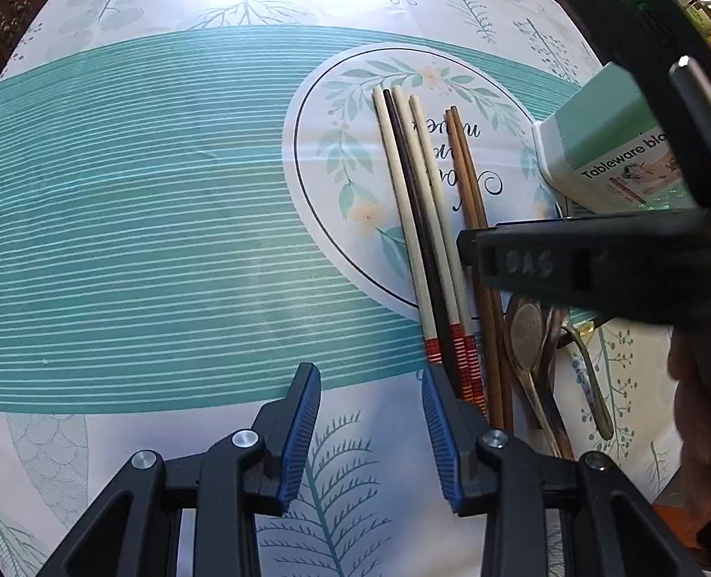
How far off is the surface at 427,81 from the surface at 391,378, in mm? 190mm
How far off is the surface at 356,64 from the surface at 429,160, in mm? 83mm
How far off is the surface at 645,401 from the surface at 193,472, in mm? 316mm
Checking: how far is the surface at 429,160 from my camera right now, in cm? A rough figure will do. 19cm
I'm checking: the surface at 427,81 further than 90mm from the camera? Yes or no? yes
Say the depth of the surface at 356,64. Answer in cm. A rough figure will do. 19cm
